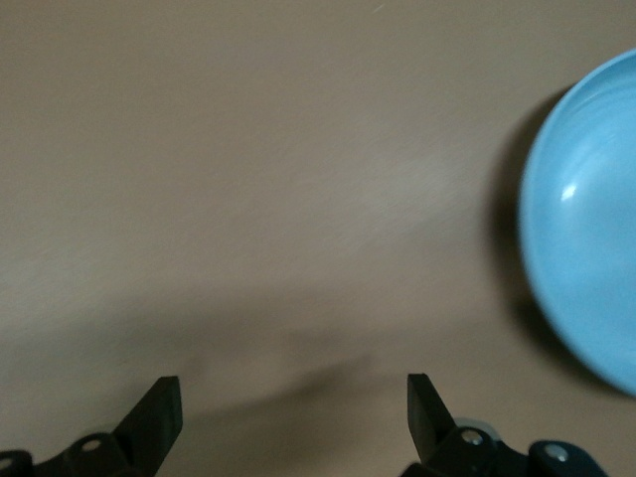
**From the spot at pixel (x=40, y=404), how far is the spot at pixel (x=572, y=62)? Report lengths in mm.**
363mm

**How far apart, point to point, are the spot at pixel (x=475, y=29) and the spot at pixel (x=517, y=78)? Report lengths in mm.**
39mm

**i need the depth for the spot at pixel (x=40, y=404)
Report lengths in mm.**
206mm

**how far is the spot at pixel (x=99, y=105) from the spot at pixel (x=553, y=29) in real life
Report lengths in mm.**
271mm

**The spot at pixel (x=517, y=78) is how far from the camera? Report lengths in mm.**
228mm

